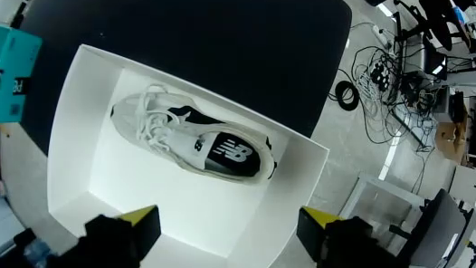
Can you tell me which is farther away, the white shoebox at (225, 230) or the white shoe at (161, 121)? The white shoebox
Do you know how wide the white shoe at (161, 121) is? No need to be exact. ~8 cm
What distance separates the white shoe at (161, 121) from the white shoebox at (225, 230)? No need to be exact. ~26 cm
